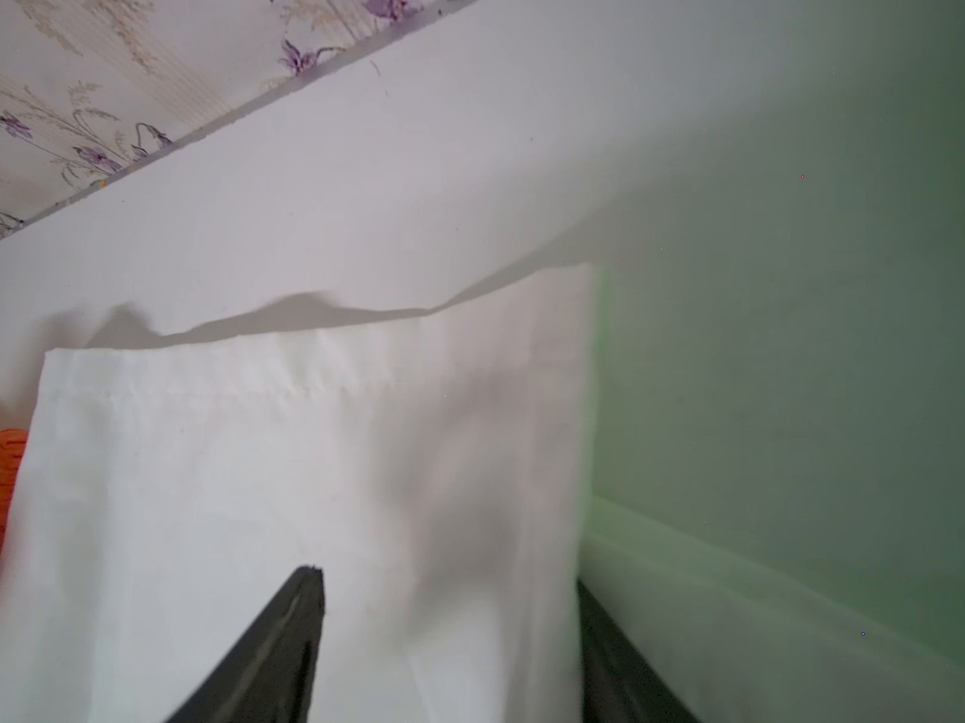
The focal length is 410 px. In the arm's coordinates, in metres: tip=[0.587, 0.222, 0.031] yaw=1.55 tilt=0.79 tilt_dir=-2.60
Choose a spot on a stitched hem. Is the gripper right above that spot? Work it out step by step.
Stitched hem: pixel (218, 375)
Where the gripper would land: (450, 574)
Offset right in the image ≈ -0.095 m
Offset up in the image ≈ 0.054 m
Image right, in the arm's axes = (cos(yaw), sin(yaw)) = (cos(1.55), sin(1.55)) = (0.021, 1.000)
Image up, in the arm's axes = (-sin(yaw), cos(yaw)) = (-1.000, 0.021)
Move = offset right × image right + offset up × image up = -0.095 × (0.021, 1.000) + 0.054 × (-1.000, 0.021) = (-0.056, -0.094) m
Target = tip + move = (0.587, 0.222) + (-0.056, -0.094) = (0.531, 0.128) m
Distance to move = √((-0.056)² + (-0.094)²) = 0.109 m
Lined up (within 0.02 m)? 0.109 ≥ 0.02, so no
